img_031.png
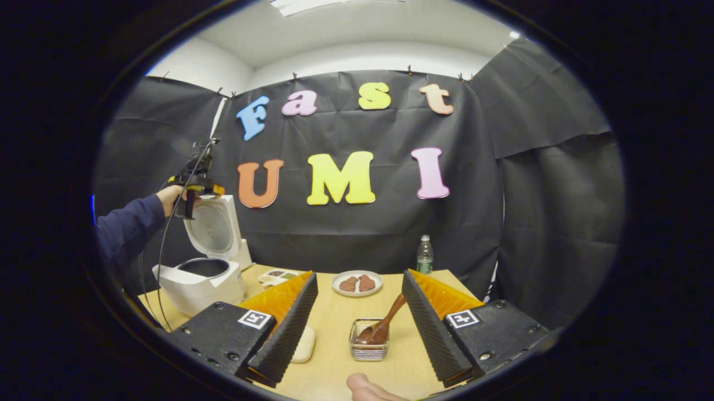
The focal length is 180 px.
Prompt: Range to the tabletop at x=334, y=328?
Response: 14.2 in.

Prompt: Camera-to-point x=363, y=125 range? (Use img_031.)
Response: 35.6 in.

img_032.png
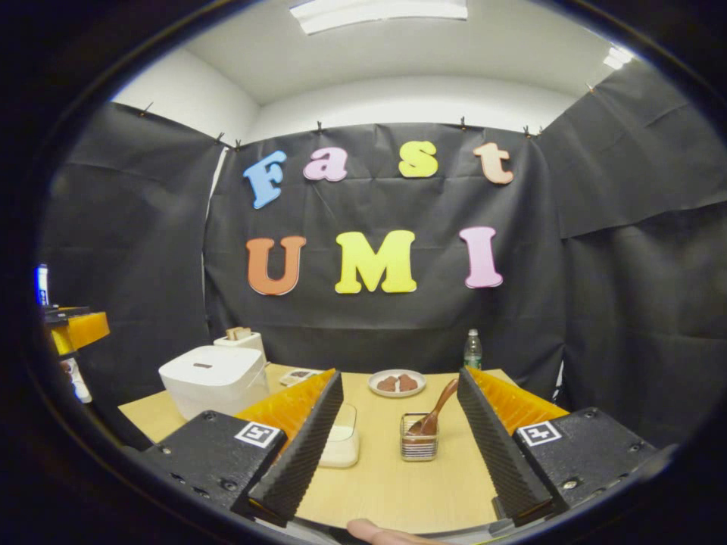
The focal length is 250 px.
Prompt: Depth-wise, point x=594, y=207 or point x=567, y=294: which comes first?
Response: Point x=594, y=207.

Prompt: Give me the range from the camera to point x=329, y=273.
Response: 41.8 in.

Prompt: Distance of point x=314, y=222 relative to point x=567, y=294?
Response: 49.1 in.

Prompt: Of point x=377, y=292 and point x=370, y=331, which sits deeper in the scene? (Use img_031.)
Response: Point x=377, y=292.

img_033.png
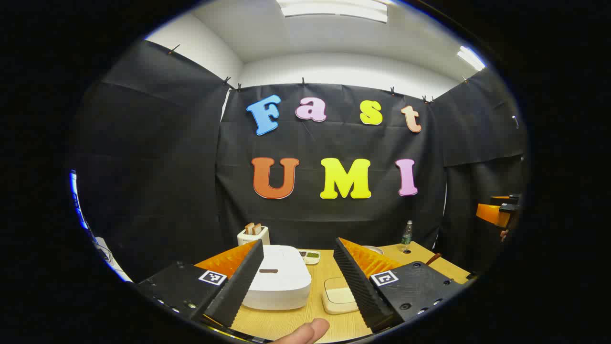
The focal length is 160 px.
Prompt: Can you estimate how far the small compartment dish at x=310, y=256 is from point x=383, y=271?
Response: 30.9 in.

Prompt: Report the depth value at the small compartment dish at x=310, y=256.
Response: 28.4 in.

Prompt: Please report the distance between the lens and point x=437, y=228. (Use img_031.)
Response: 31.7 in.

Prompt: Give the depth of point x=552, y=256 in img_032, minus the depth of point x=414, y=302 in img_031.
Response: 29.0 in.

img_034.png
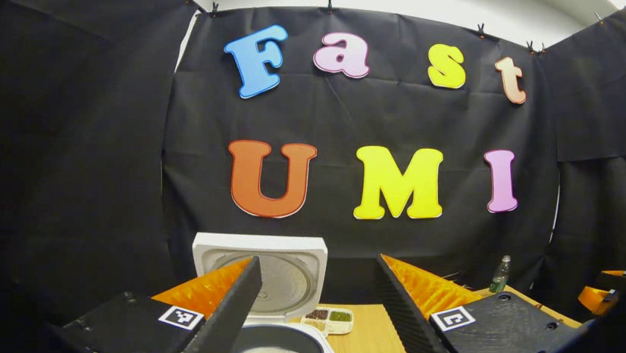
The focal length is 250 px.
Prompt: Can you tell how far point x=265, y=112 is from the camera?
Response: 32.4 in.

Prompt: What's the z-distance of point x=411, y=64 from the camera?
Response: 30.9 in.

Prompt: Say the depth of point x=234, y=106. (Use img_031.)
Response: 35.4 in.

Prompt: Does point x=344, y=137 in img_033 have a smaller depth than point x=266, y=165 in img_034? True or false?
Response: False.

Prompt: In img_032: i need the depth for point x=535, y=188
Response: 35.8 in.

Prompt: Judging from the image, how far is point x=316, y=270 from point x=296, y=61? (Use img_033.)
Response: 81.0 in.

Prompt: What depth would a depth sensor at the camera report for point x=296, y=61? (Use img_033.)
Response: 49.7 in.

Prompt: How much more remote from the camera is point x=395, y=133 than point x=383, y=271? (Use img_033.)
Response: 32.6 in.

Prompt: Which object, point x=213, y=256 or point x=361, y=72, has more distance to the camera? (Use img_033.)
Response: Point x=361, y=72.

